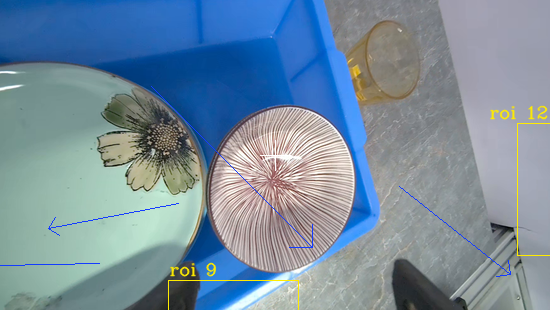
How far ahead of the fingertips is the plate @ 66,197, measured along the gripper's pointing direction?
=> 84 millimeters.
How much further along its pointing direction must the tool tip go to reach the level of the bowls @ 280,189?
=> The bowls @ 280,189 is 106 millimeters ahead.
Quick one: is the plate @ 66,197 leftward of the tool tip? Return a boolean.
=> True
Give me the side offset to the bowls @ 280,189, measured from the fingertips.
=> Best guess: 7 millimeters to the left.
